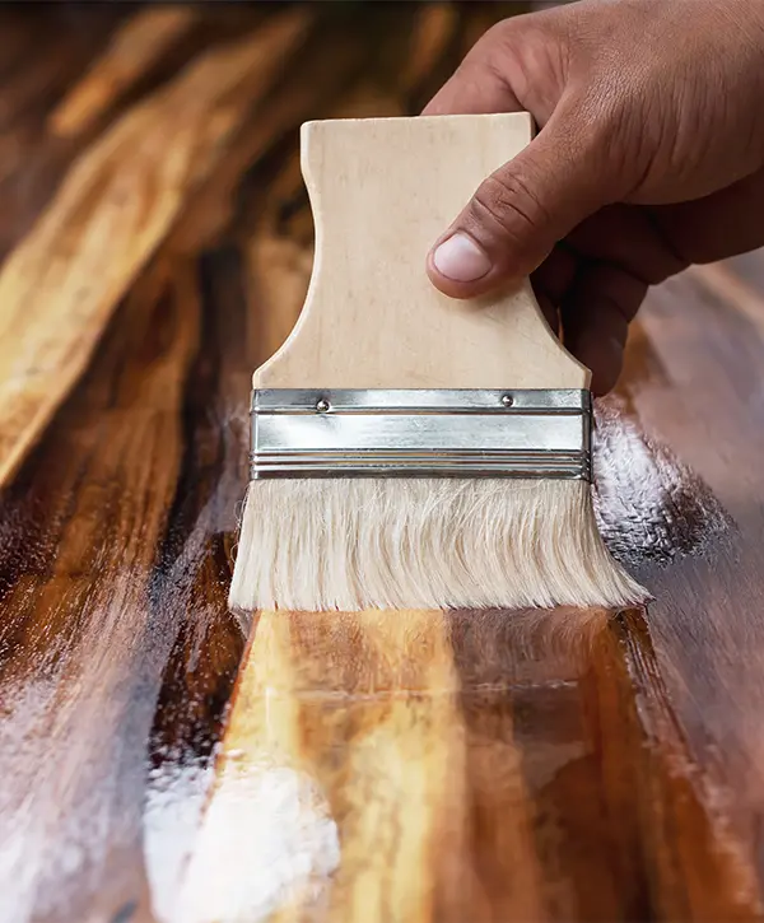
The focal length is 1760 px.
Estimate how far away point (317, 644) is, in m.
0.455
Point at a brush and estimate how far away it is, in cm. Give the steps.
Location: (417, 404)
Edge pixels: (386, 121), (436, 606)
Apparent size = √((436 - 386)² + (606 - 121)²) = 488 px
Physical size ≈ 13.7 cm
Depth = focal length · physical size / apparent size = 1760 · 13.7 / 488 = 49.4 cm
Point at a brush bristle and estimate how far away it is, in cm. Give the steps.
Location: (424, 546)
Edge pixels: (241, 542), (638, 584)
Apparent size = √((638 - 241)² + (584 - 542)²) = 399 px
Physical size ≈ 11.0 cm
Depth = focal length · physical size / apparent size = 1760 · 11.0 / 399 = 48.5 cm
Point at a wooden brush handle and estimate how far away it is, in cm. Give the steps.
Location: (390, 275)
Edge pixels: (377, 120), (436, 387)
Apparent size = √((436 - 377)² + (387 - 120)²) = 273 px
Physical size ≈ 7.8 cm
Depth = focal length · physical size / apparent size = 1760 · 7.8 / 273 = 50.3 cm
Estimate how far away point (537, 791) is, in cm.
39.4
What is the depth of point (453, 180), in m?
0.512
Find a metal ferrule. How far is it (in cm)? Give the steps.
Location: (422, 434)
Edge pixels: (254, 432), (590, 434)
Apparent size = √((590 - 254)² + (434 - 432)²) = 336 px
Physical size ≈ 9.4 cm
Depth = focal length · physical size / apparent size = 1760 · 9.4 / 336 = 49.2 cm
